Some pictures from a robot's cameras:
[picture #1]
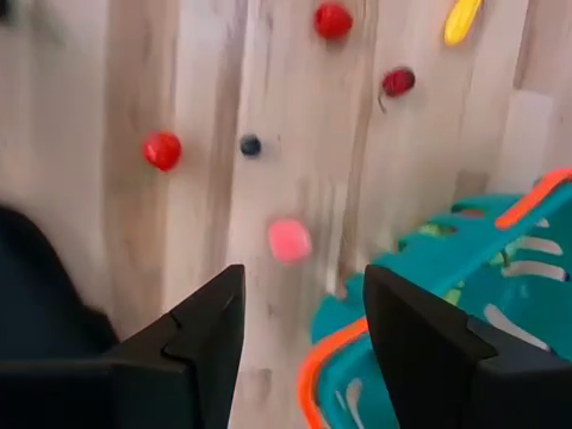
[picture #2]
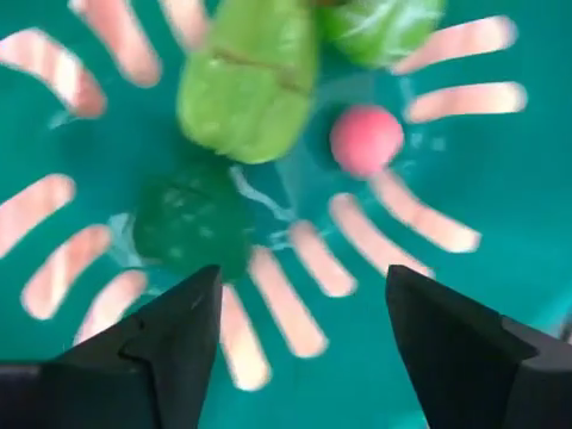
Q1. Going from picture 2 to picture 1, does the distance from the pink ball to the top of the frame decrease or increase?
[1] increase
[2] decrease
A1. [1] increase

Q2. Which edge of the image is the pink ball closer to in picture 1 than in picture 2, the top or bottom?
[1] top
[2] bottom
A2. [2] bottom

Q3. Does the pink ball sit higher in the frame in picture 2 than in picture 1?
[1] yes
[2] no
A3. [1] yes

